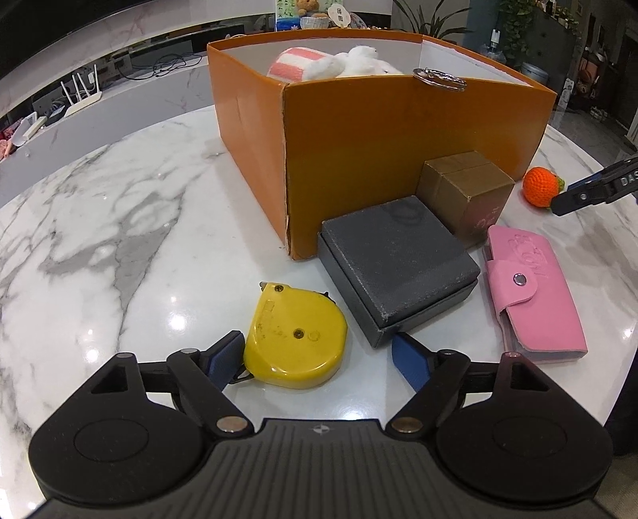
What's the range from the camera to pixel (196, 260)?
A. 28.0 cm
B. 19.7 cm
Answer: B.
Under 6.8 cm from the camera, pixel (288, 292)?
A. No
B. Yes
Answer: A.
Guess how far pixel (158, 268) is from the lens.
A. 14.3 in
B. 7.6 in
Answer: B.
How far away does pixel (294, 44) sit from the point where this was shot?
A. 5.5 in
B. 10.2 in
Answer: B.
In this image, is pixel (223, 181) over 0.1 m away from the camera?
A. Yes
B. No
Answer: A.
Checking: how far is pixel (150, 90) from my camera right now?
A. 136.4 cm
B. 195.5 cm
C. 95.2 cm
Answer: C.
